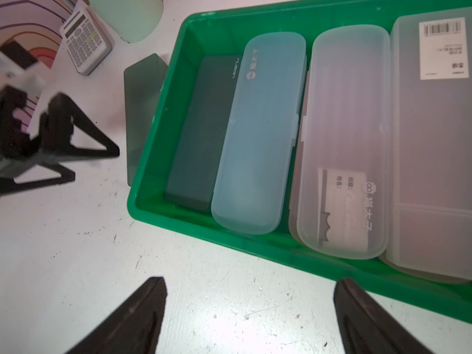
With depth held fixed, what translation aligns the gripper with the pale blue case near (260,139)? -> right: 3 mm and up: 24 mm
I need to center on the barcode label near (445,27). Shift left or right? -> right
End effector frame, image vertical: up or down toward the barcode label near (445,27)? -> up
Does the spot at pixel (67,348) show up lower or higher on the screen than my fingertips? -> lower
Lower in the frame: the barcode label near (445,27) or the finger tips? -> the finger tips
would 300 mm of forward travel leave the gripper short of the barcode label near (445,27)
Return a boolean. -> false
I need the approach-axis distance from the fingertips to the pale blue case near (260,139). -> 152 mm
